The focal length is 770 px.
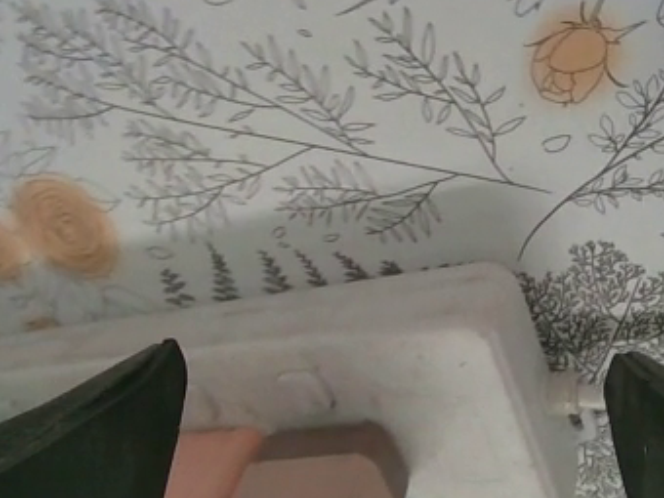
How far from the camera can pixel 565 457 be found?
213mm

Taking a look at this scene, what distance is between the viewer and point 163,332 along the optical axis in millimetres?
244

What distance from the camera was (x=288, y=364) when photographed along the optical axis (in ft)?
0.69

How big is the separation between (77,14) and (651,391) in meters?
0.18

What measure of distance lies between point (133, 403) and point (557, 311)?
125 mm

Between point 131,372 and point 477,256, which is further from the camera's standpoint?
point 477,256

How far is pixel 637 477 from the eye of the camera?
0.12 metres

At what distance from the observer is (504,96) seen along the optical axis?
181mm

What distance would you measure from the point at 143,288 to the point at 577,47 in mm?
164

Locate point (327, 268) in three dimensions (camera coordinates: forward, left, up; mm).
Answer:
(230, 1, -6)

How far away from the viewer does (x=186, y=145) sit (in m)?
0.23

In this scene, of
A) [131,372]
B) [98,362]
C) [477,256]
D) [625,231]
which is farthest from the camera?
[98,362]

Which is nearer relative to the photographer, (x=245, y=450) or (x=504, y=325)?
(x=504, y=325)

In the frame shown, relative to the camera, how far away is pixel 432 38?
180 mm

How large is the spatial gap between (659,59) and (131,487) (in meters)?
0.14

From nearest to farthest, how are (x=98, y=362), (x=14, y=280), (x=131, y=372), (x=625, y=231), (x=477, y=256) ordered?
1. (x=131, y=372)
2. (x=625, y=231)
3. (x=477, y=256)
4. (x=98, y=362)
5. (x=14, y=280)

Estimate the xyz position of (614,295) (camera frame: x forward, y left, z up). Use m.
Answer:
(0.197, -0.075, -0.012)

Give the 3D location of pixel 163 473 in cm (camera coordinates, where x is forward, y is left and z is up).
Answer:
(13.9, 3.0, -4.0)

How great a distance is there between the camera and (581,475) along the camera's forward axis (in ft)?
0.77

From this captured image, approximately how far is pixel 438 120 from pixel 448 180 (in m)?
0.02

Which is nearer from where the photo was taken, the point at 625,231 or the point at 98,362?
the point at 625,231

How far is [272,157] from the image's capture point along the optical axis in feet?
0.71

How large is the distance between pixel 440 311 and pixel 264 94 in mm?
74
